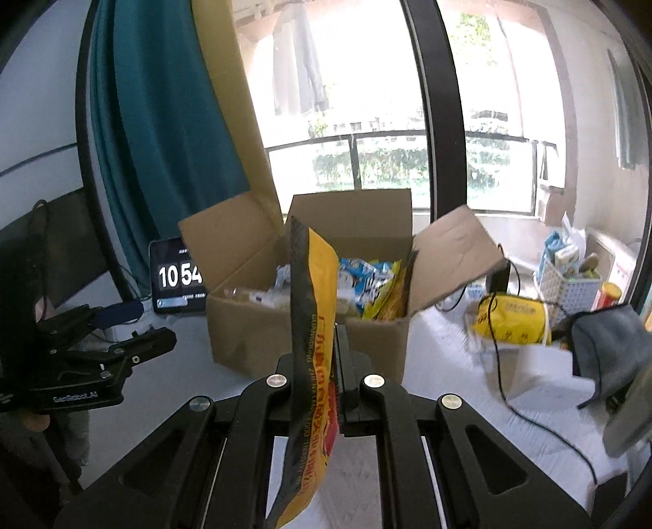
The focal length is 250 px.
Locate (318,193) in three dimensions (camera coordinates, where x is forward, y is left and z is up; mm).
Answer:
(534, 8, 160)

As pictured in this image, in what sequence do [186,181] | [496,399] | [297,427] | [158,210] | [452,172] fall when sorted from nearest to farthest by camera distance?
1. [297,427]
2. [496,399]
3. [452,172]
4. [186,181]
5. [158,210]

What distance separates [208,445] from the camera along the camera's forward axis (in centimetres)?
5.4

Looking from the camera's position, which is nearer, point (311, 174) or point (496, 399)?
point (496, 399)

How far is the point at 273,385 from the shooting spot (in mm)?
79

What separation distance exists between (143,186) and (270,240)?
0.381 metres

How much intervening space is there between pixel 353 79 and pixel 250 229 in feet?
5.594

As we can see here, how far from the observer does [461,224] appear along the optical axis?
0.317 m

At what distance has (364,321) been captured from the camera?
0.250 m

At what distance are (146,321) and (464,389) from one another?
0.661 m

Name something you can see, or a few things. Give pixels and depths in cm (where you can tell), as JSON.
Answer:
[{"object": "grey cloth", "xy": [611, 350]}, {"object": "white basket", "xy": [571, 285]}, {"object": "black cable", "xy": [531, 420]}, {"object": "yellow packet", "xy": [514, 322], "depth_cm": 27.7}]

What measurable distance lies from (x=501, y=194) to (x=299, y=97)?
1.685 meters

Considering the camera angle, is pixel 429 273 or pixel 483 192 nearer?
pixel 429 273

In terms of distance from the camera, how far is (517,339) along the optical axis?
274 mm

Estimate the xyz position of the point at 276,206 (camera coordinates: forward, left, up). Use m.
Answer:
(0.508, 0.096, 0.125)

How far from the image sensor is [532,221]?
147.3 centimetres

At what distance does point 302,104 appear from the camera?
3.509 feet

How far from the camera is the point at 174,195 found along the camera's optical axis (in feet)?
1.584
